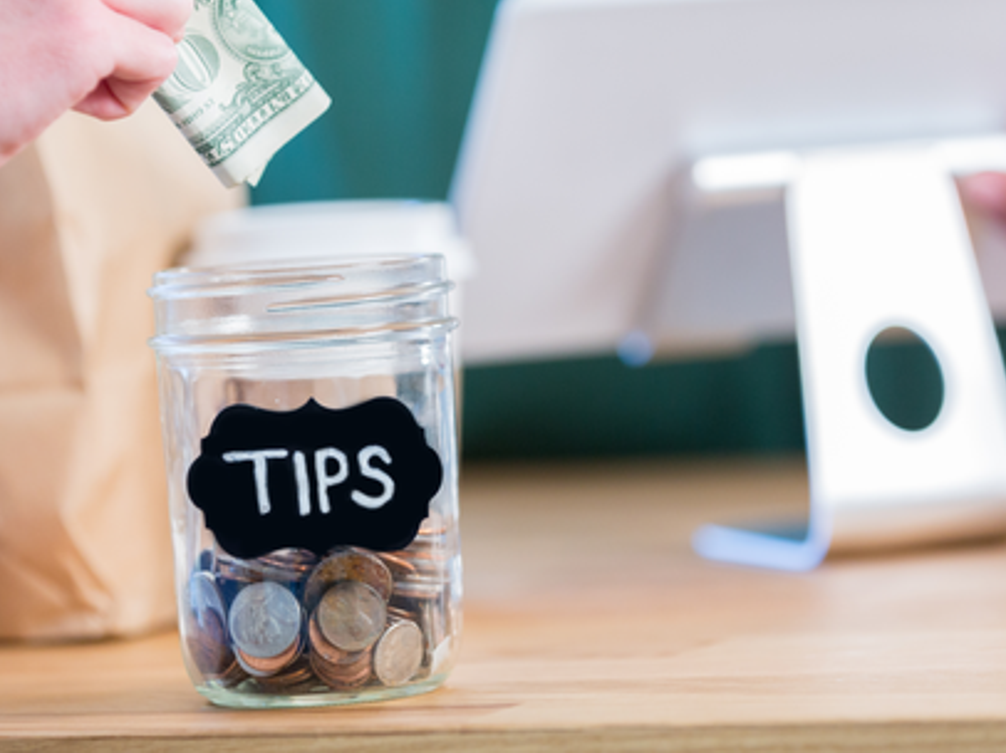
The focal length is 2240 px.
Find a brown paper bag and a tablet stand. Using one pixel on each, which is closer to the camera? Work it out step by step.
Brown paper bag: at (18, 343), depth ≈ 73.8 cm
Tablet stand: at (841, 310), depth ≈ 85.1 cm
Comparison: 73.8 < 85.1
Closer: brown paper bag
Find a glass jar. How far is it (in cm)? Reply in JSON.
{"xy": [313, 479], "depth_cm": 59.7}
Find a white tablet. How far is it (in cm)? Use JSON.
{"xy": [756, 92], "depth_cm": 85.3}
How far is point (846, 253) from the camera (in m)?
0.862
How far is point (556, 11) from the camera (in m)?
0.805
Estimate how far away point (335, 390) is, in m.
0.620
